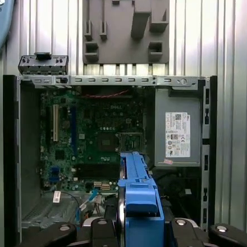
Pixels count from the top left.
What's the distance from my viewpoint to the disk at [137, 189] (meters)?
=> Looks like 0.133 m.
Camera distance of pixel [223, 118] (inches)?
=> 21.4 in or so.
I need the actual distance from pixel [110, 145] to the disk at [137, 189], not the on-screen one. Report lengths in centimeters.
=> Around 39.6 cm, point to point.
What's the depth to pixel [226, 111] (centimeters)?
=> Maybe 54.3 cm.
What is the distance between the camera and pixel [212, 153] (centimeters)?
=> I'd estimate 37.5 cm.
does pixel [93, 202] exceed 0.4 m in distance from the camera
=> Yes
